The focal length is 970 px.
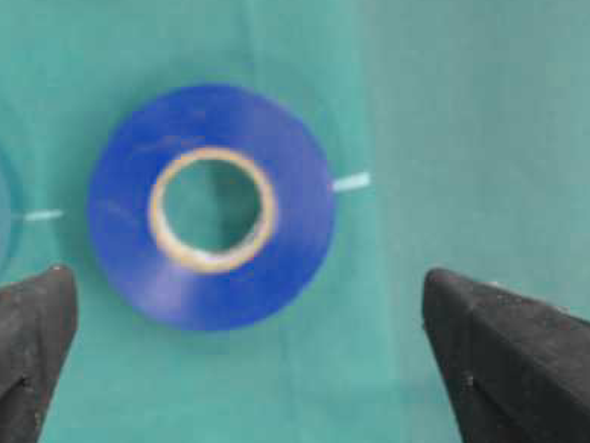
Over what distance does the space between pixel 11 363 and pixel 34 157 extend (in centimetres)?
19.6

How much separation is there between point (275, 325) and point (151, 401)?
0.161 ft

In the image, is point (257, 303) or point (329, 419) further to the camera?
point (329, 419)

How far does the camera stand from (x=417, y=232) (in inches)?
12.88

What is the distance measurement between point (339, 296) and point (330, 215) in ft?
0.117

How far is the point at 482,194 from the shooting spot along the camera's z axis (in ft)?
1.079

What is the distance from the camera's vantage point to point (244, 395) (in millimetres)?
324

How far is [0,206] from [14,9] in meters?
0.063

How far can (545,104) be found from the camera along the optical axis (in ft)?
1.078

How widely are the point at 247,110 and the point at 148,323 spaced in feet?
0.260

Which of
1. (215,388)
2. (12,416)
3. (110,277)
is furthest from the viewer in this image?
(215,388)

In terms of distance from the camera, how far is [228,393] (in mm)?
323

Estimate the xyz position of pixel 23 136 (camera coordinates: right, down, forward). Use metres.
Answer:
(-0.087, -0.027, 0.306)

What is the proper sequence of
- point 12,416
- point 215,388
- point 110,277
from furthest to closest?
point 215,388 > point 110,277 > point 12,416

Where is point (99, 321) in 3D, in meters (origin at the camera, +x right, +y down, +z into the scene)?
(-0.064, 0.033, 0.315)

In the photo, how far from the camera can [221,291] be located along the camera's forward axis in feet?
0.980

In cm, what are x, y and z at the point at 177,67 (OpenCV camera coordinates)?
(-3.8, -4.9, 30.9)

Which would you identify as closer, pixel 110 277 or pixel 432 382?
pixel 110 277

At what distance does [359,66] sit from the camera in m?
0.318

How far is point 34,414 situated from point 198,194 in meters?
0.181

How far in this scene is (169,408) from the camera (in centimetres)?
32.1

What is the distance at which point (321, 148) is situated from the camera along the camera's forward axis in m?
0.316
